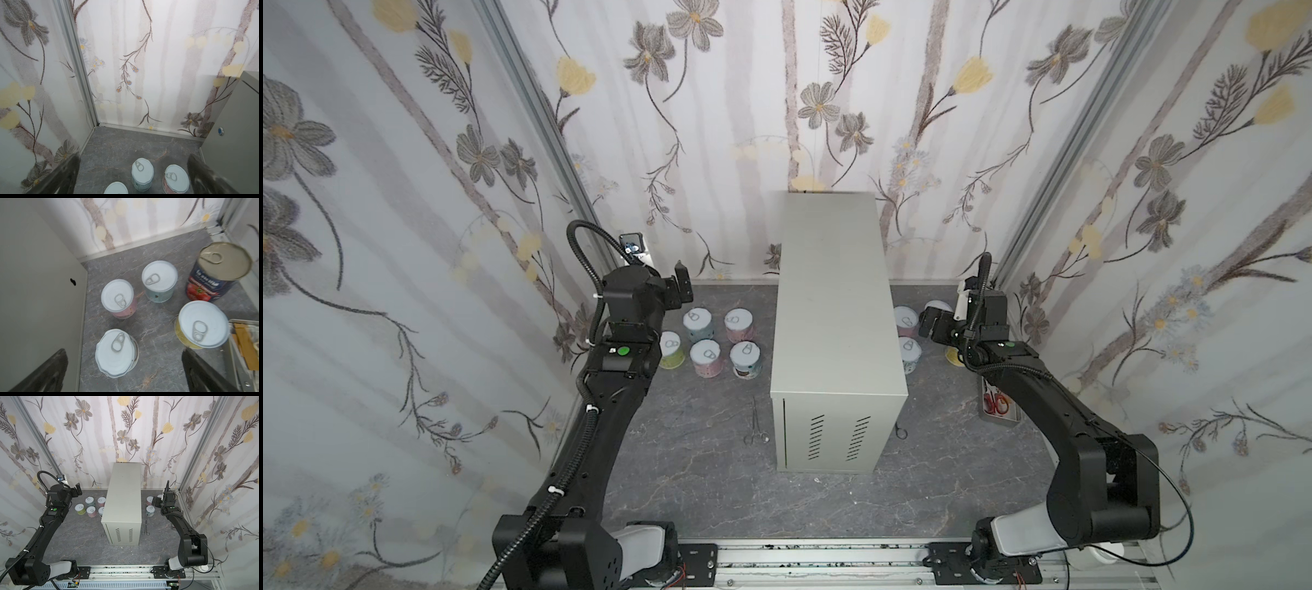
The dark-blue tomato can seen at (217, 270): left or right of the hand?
right
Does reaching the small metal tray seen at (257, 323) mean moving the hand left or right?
right
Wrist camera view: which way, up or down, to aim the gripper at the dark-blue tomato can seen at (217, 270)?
up
